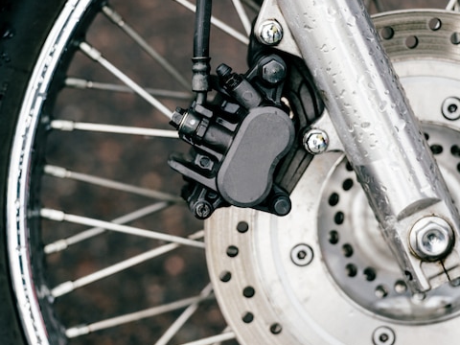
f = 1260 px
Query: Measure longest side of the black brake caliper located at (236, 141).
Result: 4.3 in
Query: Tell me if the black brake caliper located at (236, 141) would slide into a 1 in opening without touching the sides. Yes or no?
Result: No
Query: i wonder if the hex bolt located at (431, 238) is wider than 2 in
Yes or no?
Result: No
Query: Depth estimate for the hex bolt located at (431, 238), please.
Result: 32.1 in
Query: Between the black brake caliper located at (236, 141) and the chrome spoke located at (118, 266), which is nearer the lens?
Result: The black brake caliper
